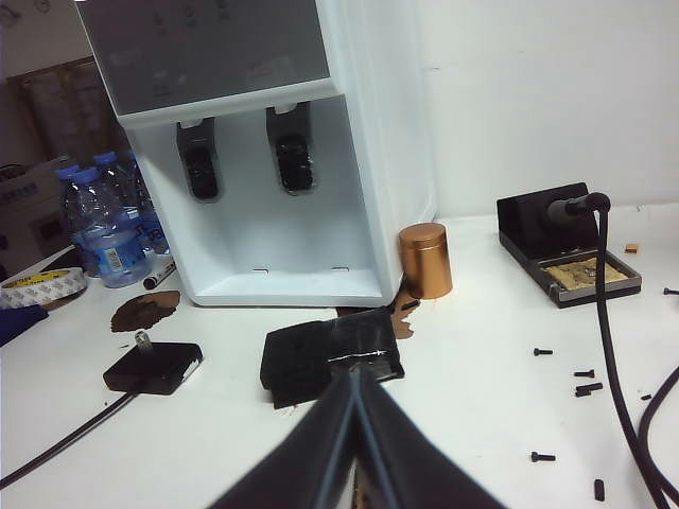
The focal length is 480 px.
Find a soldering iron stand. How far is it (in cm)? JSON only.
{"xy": [568, 249], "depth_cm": 46.2}
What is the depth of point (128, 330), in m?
0.536
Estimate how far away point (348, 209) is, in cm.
47.5
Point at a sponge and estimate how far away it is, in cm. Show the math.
Location: (331, 355)
Opposite edges: (260, 374), (394, 340)
Size in pixels = √((394 − 260)² + (374 − 340)²) = 138 px
True size ≈ 10.7 cm
Distance = focal length × true size / size in pixels = 480 × 10.7 / 138 = 37.2 cm
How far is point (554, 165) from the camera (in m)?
0.588
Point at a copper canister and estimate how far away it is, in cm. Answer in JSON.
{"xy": [424, 261], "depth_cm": 45.6}
